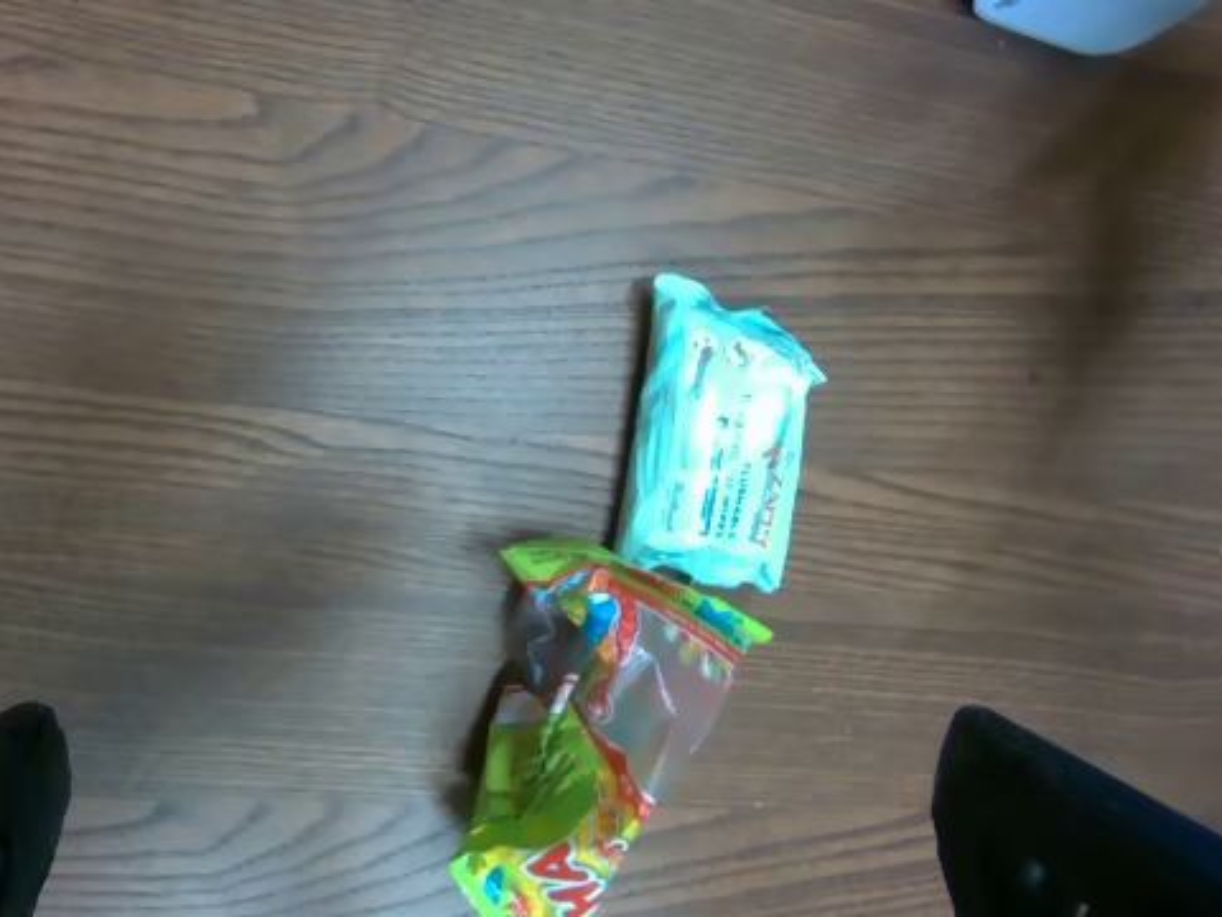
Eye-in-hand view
To grasp the packet @ (731,373), what opening width is needed (cm)? Just the number.
6.9
The packet @ (731,373), length end to end (cm)? Just the number.
11.3
Depth reading at the packet @ (731,373) (cm)? Just the number.
33.6
